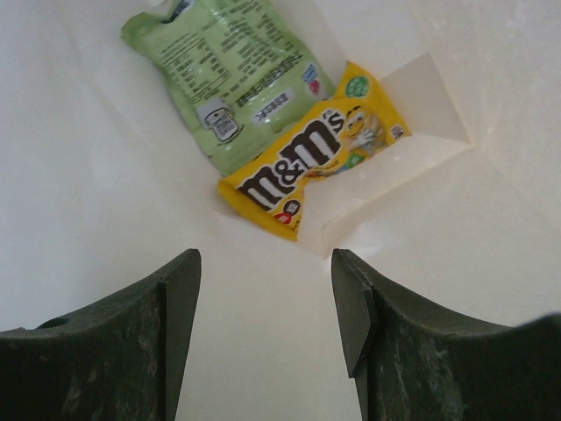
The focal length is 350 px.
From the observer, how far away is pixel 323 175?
0.838 ft

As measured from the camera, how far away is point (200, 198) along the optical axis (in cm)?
21.7

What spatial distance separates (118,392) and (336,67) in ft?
0.82

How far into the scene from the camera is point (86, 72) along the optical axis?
180 millimetres

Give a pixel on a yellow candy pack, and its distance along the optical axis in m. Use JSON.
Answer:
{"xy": [307, 161], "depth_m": 0.234}

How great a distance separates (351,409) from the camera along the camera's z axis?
0.30 metres

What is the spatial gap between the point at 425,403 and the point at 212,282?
17.7 centimetres

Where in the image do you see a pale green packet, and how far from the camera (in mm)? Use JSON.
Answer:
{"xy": [229, 74], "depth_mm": 218}

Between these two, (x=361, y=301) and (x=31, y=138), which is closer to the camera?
(x=361, y=301)

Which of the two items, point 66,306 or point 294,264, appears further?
point 294,264

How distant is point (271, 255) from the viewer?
0.25 metres

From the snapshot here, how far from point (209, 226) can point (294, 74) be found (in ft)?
0.39

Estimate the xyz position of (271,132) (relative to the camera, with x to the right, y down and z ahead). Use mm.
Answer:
(-7, -54, 232)

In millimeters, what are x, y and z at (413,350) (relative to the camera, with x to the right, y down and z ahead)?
(24, 26, 64)

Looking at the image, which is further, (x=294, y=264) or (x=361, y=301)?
(x=294, y=264)

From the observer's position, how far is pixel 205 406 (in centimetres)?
23.1

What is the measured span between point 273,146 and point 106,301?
0.16 metres

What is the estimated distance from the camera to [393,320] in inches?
2.97

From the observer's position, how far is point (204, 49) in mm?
209
